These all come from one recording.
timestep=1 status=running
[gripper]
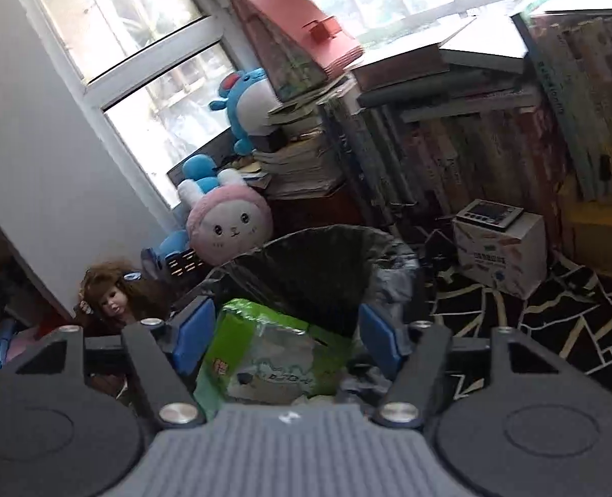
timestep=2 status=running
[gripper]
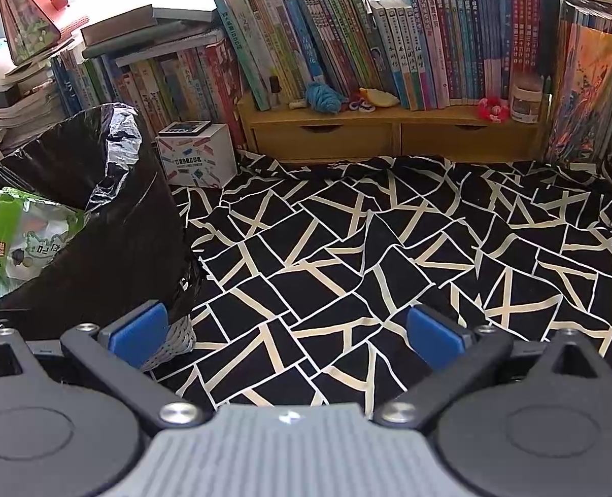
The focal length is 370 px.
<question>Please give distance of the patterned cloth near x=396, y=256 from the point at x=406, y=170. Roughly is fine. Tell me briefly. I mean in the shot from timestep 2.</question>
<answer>The distance is about 0.20 metres.</answer>
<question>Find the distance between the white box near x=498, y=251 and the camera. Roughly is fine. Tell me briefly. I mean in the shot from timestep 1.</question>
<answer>Roughly 0.43 metres from the viewpoint.</answer>
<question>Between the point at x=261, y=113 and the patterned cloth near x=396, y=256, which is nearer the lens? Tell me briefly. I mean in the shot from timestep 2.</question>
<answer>Going with the patterned cloth near x=396, y=256.</answer>
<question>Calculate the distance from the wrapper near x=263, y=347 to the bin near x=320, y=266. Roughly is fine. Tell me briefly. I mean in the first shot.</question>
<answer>Around 0.09 metres.</answer>
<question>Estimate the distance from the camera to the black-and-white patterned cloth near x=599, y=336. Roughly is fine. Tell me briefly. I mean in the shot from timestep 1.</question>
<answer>Around 0.32 metres.</answer>
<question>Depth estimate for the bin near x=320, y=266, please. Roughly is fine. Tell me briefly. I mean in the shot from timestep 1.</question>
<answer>Its depth is about 0.35 metres.</answer>
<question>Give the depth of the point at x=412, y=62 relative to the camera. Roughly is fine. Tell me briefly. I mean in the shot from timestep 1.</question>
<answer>Close to 0.44 metres.</answer>
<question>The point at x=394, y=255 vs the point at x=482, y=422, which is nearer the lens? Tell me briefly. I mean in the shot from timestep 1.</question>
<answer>The closer one is the point at x=482, y=422.</answer>
